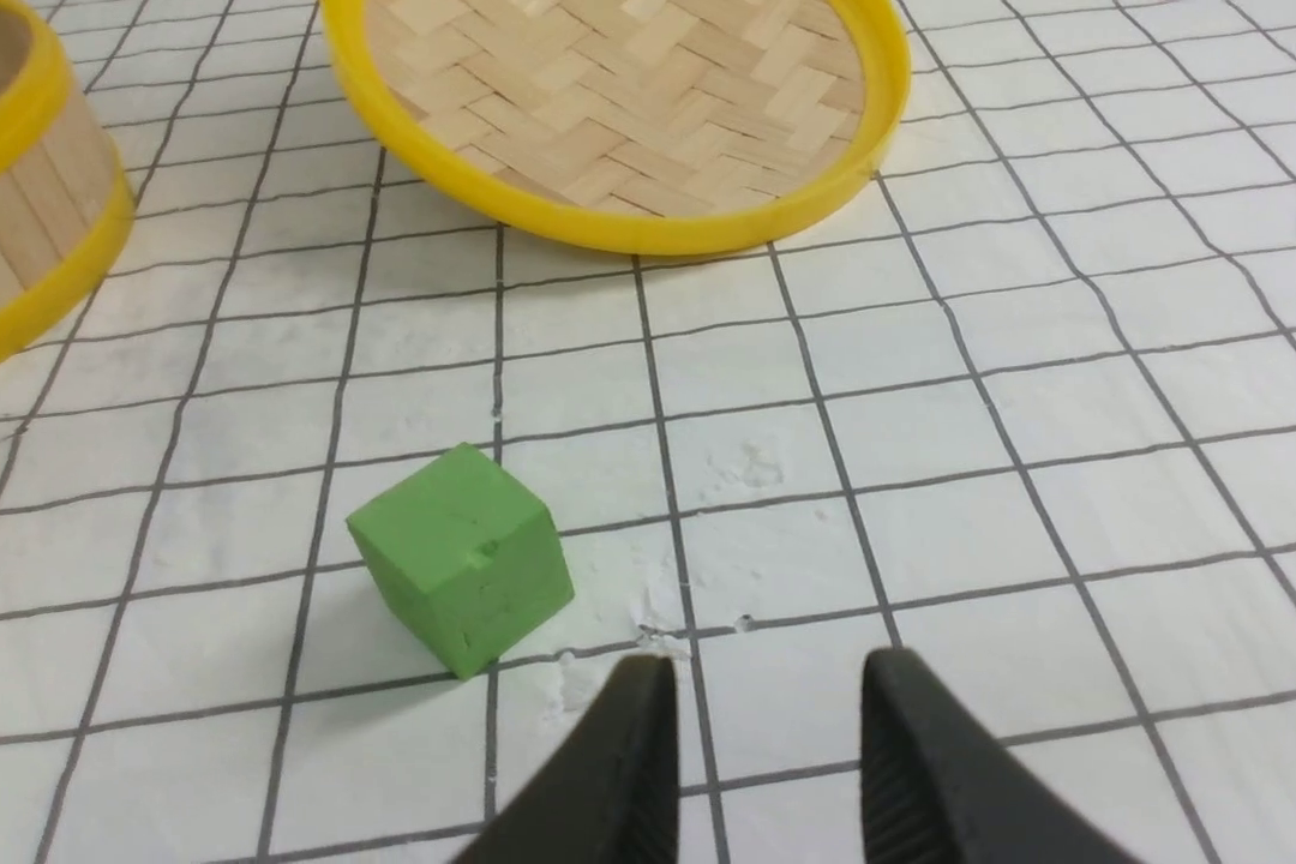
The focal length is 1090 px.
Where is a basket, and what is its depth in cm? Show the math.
Pixel: (654, 127)
Opposite edges: (371, 127), (894, 127)
Size in the image = 894 − 371 = 523 px
Actual size ≈ 19.0 cm
Distance = focal length × actual size ÷ size in the image = 1090 × 19.0 ÷ 523 = 39.6 cm
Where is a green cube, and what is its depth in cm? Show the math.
Pixel: (456, 538)
Opposite edges: (409, 477), (525, 635)
Size in the image = √((525 − 409)² + (635 − 477)²) = 196 px
Actual size ≈ 4.7 cm
Distance = focal length × actual size ÷ size in the image = 1090 × 4.7 ÷ 196 = 26.1 cm
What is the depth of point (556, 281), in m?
0.375
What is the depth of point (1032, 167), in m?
0.407
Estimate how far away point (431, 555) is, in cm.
24.2
